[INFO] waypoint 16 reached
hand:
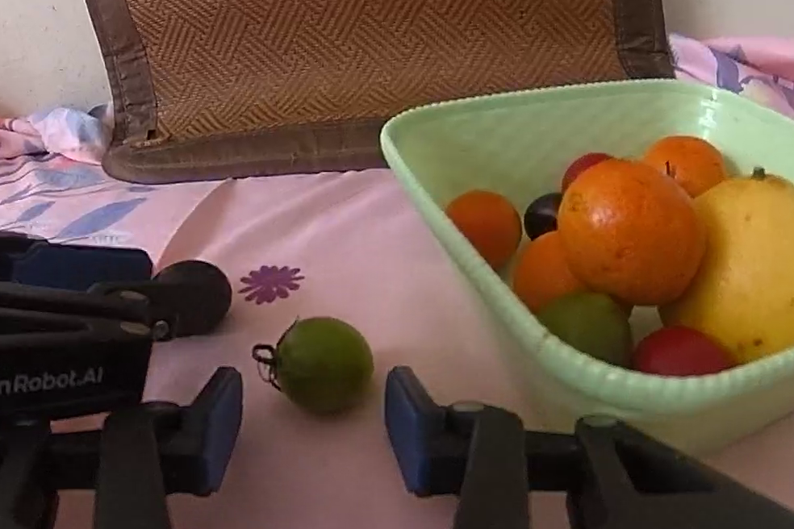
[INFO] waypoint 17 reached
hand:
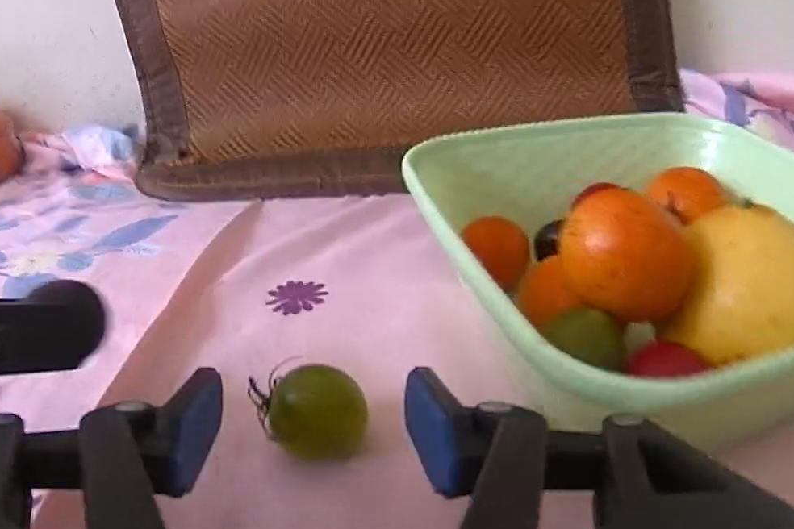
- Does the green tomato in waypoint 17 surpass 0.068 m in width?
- No
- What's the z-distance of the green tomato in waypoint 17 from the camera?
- 0.164 m
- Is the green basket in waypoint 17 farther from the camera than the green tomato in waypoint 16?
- No
